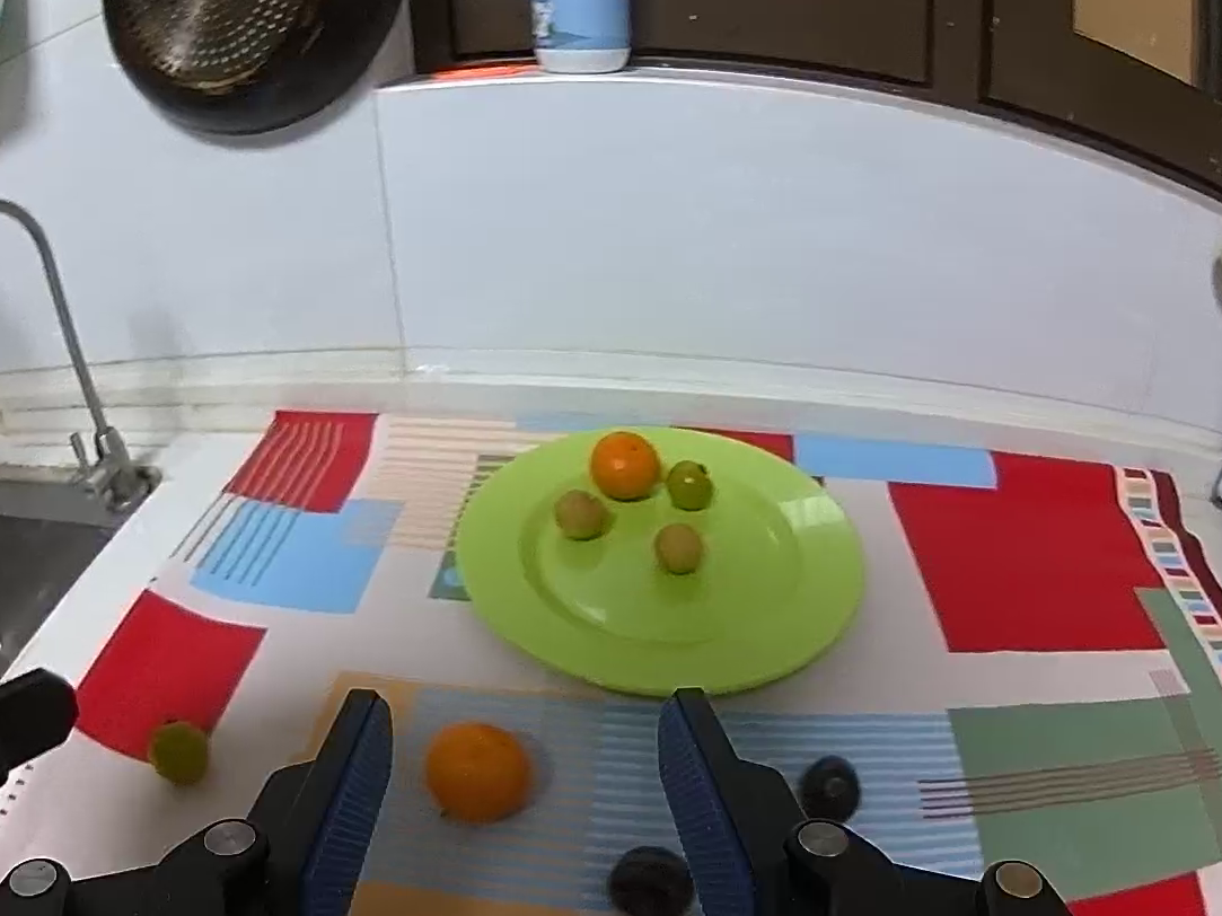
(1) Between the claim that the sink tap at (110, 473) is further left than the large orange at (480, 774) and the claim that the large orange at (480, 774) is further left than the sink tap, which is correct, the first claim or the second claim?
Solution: the first claim
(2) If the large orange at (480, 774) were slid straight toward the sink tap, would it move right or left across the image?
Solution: left
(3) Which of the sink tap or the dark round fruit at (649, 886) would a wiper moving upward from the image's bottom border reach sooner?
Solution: the dark round fruit
